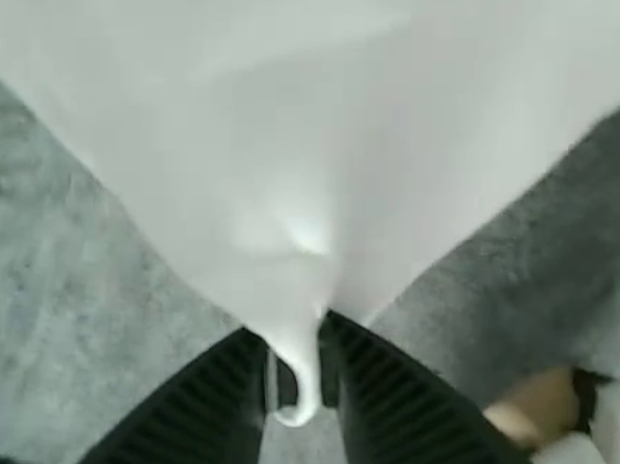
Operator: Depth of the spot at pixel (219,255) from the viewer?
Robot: ~6.9 inches
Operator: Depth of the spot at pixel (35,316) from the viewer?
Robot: ~6.6 inches
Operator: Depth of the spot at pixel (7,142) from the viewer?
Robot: ~5.7 inches
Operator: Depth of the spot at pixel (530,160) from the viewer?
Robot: ~6.6 inches
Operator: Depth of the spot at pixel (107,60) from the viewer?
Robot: ~5.9 inches
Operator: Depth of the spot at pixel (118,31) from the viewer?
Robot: ~5.8 inches
